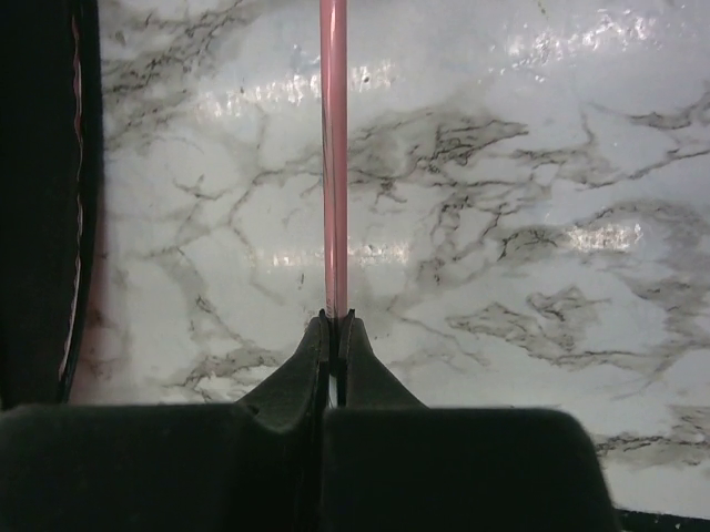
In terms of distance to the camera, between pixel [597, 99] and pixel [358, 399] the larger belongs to pixel [597, 99].
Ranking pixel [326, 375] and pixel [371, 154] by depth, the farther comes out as pixel [371, 154].
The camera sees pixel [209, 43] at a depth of 0.21 m.
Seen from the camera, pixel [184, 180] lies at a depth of 0.24 m.
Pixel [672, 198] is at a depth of 0.18 m.
